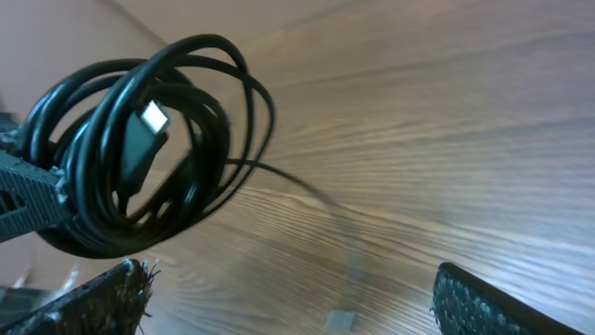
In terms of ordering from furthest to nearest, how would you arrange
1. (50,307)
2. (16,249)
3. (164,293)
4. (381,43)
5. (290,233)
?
(16,249) → (164,293) → (381,43) → (290,233) → (50,307)

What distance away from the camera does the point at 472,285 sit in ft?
0.253

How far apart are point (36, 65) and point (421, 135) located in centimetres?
91.6

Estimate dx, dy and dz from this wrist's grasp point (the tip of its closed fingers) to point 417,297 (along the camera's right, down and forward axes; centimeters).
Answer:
(12.2, 9.5, 20.2)

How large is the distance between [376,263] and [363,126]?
0.187 meters

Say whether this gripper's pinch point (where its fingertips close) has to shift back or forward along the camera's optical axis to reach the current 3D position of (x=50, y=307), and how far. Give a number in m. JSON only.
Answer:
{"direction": "back", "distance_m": 0.031}

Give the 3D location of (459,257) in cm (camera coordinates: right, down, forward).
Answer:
(15.9, 8.8, 28.9)

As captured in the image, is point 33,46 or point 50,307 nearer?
point 50,307

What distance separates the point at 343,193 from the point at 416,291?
0.146m

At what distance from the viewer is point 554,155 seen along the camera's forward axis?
0.275m

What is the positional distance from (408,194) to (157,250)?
51.5cm

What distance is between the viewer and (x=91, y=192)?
0.107 m

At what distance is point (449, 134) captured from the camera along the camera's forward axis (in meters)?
0.344

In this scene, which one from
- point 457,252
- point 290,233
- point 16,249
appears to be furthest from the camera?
point 16,249

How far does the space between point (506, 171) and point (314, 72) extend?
0.347 meters

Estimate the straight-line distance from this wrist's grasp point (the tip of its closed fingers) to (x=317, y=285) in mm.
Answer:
297

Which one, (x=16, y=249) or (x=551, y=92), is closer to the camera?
(x=551, y=92)

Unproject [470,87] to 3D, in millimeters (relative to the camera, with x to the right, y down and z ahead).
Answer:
(206, -92, 350)

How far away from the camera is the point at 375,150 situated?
396mm

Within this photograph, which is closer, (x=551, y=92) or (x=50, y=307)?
(x=50, y=307)

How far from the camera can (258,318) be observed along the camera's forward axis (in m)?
0.400

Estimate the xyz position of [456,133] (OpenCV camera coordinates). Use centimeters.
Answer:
(18.2, -3.7, 33.9)

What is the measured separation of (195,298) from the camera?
0.490m

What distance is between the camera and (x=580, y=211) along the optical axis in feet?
0.816

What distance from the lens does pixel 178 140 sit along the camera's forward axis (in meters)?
0.773

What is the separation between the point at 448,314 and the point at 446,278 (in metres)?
0.010

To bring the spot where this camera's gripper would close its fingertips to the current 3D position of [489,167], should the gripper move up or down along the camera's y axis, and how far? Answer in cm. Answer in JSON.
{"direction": "up", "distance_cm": 3.3}
